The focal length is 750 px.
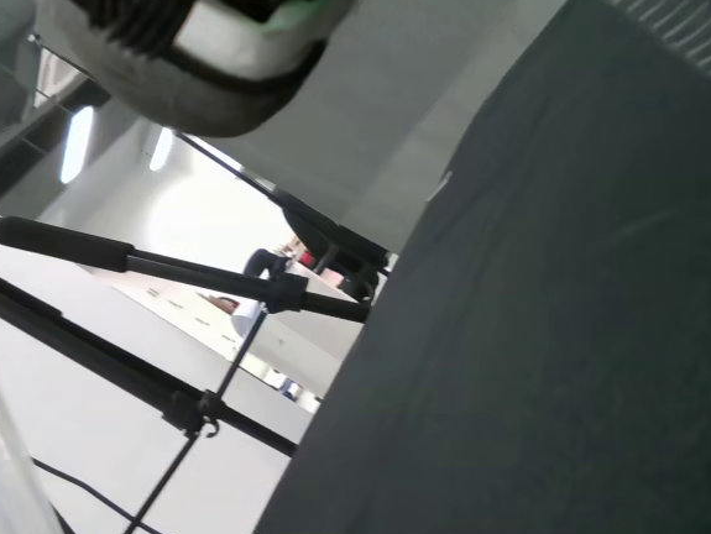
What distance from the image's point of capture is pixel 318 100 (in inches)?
68.79

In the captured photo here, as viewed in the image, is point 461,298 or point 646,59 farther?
point 461,298

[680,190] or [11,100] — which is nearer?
[680,190]

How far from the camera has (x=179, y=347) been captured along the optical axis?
7.458ft

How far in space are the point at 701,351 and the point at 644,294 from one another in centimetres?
4.5

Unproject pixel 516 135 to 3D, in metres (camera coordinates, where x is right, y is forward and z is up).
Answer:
(0.119, 0.561, 0.098)

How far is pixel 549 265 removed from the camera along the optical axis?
32.0 cm

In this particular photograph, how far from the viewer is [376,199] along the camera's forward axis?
77.12 inches

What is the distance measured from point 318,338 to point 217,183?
17.479 ft

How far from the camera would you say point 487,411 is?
284mm

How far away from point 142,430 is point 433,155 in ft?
3.308

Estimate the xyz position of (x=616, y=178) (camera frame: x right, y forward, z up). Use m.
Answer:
(0.107, 0.311, 0.036)

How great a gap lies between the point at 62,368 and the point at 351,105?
1021 millimetres

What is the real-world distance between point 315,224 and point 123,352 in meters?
2.178

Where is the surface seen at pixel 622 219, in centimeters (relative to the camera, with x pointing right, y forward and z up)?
(9.8, 27.9, 1.8)

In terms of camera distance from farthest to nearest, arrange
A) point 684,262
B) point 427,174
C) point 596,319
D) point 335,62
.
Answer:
1. point 427,174
2. point 335,62
3. point 596,319
4. point 684,262

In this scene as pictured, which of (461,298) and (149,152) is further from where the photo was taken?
(149,152)

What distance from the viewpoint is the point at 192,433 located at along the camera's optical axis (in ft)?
2.595

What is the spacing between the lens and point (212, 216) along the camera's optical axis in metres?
7.293

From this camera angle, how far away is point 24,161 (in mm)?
6547

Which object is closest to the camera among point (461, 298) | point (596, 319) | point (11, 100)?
point (596, 319)

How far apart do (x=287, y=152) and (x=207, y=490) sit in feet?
2.826

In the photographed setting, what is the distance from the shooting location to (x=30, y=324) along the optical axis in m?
0.836
